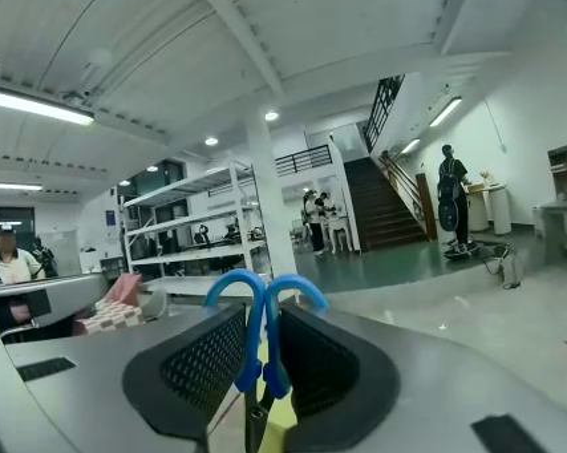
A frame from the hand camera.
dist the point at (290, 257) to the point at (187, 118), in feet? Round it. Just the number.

8

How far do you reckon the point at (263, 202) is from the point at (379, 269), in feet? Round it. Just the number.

6

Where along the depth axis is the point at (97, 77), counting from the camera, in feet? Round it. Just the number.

4

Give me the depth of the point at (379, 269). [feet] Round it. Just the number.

9

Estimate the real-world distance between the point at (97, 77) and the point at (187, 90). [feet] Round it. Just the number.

3

